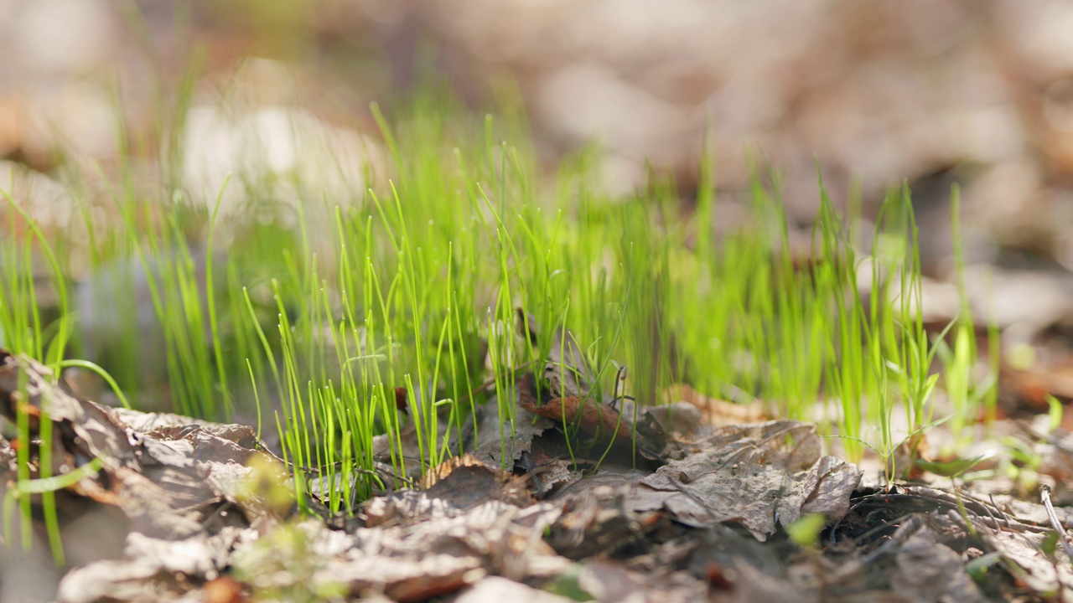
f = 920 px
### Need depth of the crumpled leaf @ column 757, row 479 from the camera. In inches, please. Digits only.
8

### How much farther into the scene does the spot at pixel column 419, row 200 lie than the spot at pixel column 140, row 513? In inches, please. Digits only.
4

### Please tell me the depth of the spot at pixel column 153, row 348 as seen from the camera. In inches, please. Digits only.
12

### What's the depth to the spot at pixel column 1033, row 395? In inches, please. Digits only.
13

